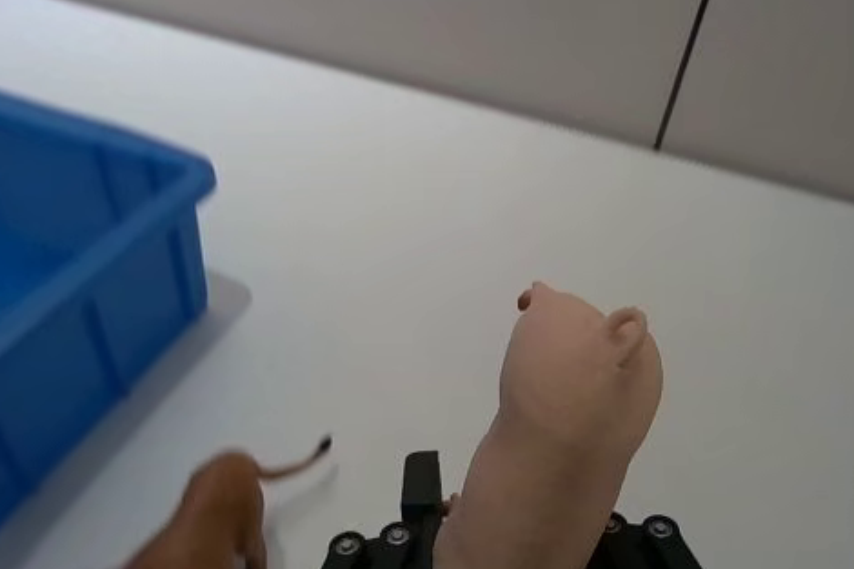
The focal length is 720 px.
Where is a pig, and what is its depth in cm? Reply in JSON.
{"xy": [560, 417], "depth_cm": 12.2}
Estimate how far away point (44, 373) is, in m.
0.225
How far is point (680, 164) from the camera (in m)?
0.469
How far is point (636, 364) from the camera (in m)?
0.125
